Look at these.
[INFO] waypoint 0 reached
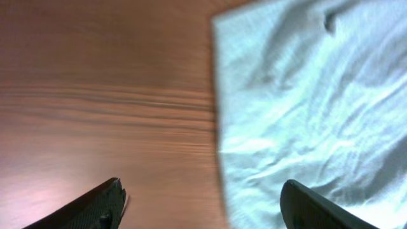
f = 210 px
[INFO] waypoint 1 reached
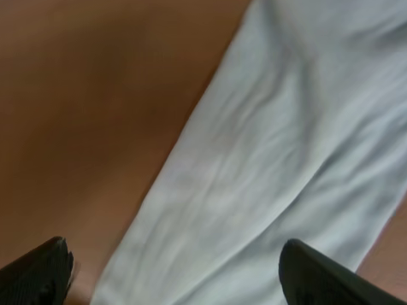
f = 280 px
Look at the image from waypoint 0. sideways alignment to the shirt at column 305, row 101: right: 97 millimeters
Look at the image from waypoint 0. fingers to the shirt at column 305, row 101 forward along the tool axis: 110 millimeters
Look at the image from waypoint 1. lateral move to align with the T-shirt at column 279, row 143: right: 80 millimeters
